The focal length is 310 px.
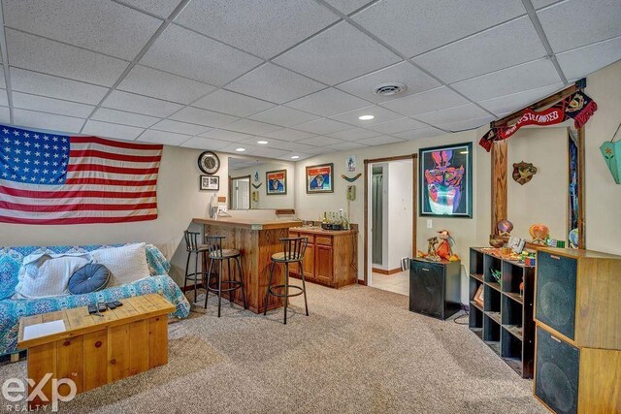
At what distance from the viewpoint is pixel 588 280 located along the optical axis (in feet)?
6.09

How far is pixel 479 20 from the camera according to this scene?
5.13ft

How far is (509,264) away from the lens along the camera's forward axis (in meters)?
2.79

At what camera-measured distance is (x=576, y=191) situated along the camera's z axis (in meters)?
2.60

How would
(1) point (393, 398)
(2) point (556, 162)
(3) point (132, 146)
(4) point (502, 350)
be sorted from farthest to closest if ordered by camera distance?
(3) point (132, 146) > (2) point (556, 162) > (4) point (502, 350) > (1) point (393, 398)

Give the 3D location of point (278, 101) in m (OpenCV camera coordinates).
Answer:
(-0.29, -0.96, 2.79)

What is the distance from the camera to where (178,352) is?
9.38ft

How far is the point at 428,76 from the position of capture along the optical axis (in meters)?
2.24

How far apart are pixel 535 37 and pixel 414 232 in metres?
3.15

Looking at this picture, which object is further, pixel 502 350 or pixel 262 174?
pixel 262 174

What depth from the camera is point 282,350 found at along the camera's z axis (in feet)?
9.44

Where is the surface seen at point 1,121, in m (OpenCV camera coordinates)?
(-3.41, -0.94, 3.38)

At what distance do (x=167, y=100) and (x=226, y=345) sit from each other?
2.36 metres

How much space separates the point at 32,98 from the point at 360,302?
4.15 m

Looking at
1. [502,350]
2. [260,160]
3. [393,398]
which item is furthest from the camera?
[260,160]

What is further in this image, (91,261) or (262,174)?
(262,174)

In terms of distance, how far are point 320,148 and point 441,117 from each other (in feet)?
7.44

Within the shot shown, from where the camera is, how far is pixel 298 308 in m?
4.01

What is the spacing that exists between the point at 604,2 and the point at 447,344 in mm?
2806

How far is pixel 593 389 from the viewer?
187cm

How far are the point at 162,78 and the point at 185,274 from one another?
10.7 ft

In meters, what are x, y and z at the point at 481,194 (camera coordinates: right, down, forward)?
(2.11, -0.16, 3.79)
